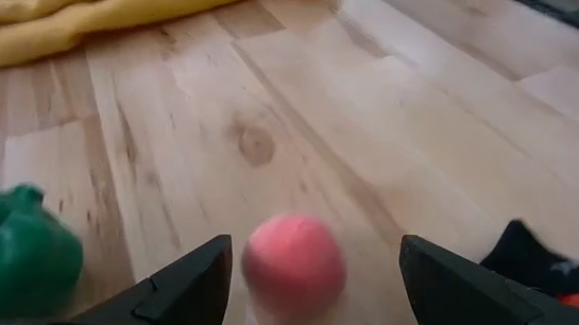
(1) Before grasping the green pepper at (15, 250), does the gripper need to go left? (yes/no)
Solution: yes
